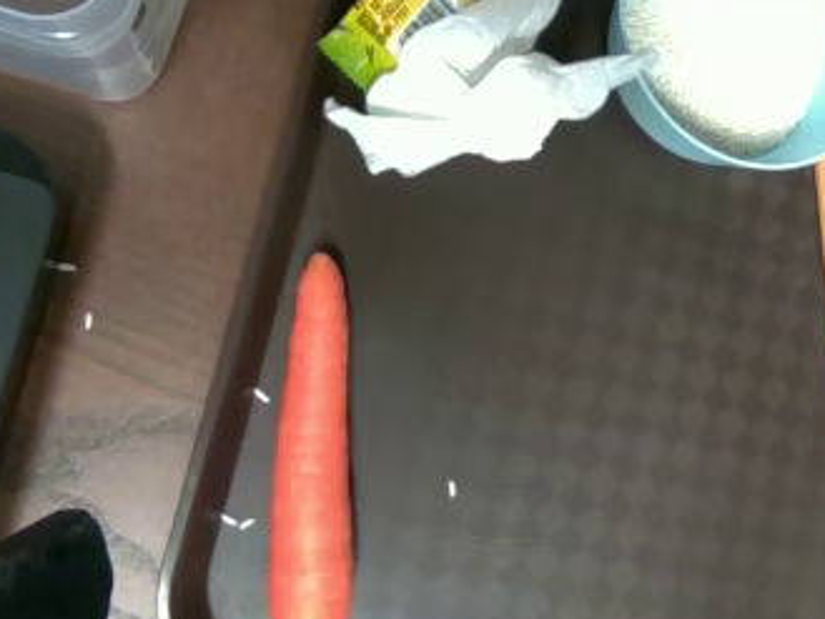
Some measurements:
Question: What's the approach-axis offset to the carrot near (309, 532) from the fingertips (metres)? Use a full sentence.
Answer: The fingertips would draw level with the carrot near (309, 532) after a forward move of 0.145 metres.

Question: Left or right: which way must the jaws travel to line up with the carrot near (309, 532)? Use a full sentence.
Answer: To center on the carrot near (309, 532), the arm must translate left.

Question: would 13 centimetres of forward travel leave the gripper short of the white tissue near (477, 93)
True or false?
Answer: true

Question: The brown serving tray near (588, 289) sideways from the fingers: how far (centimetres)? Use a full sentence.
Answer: To line the gripper up with the brown serving tray near (588, 289), it needs to move 3.8 centimetres to the right.

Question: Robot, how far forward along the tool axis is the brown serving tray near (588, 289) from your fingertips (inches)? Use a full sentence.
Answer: The forward offset of the brown serving tray near (588, 289) from the gripper's fingertips along the gripper's axis is 9.2 inches.

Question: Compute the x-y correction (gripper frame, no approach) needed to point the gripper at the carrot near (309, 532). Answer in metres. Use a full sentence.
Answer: The alignment correction needed for the carrot near (309, 532) in the gripper's own frame is 0.066 metres to the left and 0.138 metres down.

